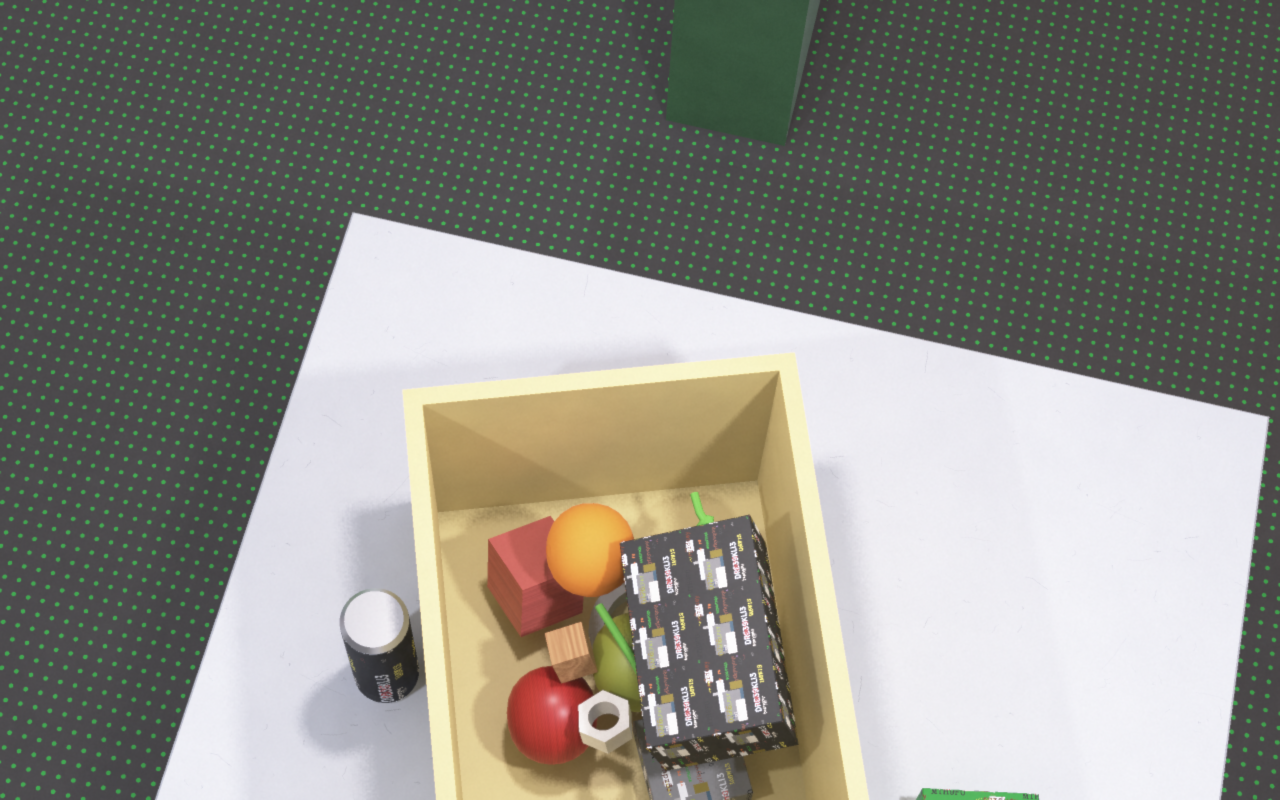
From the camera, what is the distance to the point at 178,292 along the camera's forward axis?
2722mm

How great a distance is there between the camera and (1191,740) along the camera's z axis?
70.85 inches

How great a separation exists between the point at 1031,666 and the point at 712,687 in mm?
342

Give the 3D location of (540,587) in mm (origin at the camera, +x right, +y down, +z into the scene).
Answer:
(-79, 148, 1746)

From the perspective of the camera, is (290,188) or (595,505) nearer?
(595,505)

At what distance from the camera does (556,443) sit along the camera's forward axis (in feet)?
5.774

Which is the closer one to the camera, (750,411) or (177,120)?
(750,411)

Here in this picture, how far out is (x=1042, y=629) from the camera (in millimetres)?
1836

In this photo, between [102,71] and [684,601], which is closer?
[684,601]

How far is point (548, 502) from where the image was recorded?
1867 millimetres

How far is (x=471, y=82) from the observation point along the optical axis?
9.391 feet

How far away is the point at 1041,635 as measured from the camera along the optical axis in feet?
6.016

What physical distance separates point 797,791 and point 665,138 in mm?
1252

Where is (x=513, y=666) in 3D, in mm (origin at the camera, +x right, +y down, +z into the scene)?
(-103, 218, 1806)

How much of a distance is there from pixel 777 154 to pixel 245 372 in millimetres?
727

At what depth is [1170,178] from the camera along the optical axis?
2833mm

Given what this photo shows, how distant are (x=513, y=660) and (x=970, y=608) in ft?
1.254
